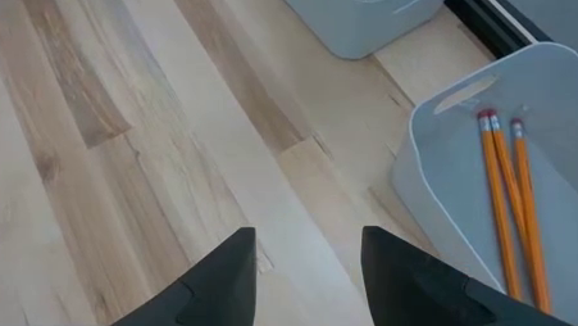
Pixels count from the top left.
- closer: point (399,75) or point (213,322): point (213,322)
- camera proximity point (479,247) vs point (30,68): point (479,247)
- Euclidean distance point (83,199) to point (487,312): 0.326 m
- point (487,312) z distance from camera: 0.063 m
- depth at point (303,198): 0.330 m
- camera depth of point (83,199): 0.324 m
